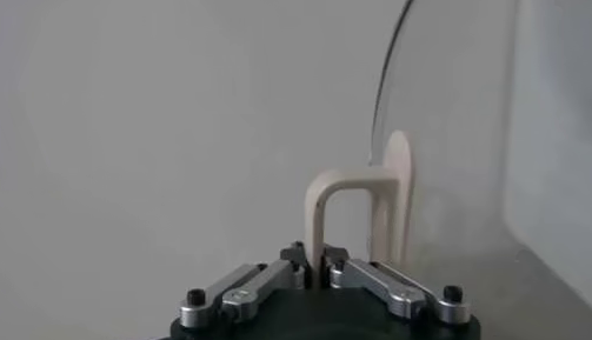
1. Which is closer to where the photo was taken from, the spot at x=77, y=291 or the spot at x=87, y=86?
The spot at x=87, y=86
2. I need to know if the spot at x=257, y=64 is closer than 1000 millimeters to the camera. Write 1 for yes and 0 for no.
1
3. Which of the spot at x=2, y=333 and the spot at x=181, y=12 is at the front, depth-wise?
The spot at x=181, y=12
4. If I'm looking through this camera, how far away is the spot at x=497, y=255, in millimetres?
637 millimeters
5. Range to the spot at x=184, y=30, in millimetres?
574 millimeters
6. how far is it the spot at x=181, y=12 to the spot at x=497, y=255
I need it in millimetres.
629 millimeters
